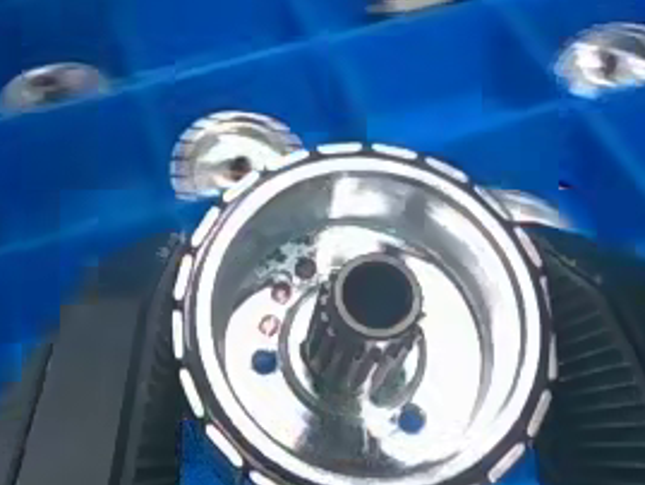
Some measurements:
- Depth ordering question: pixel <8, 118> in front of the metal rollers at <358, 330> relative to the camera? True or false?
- false
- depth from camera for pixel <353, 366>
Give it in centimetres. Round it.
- around 8 centimeters
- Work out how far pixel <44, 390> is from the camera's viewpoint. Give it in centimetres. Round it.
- around 7 centimeters
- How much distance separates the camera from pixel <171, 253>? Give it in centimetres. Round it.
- around 9 centimeters
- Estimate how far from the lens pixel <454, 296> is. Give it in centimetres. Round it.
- around 9 centimeters
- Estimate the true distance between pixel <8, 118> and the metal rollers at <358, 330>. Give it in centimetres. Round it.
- around 19 centimeters
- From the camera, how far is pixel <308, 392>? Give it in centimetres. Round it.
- around 9 centimeters
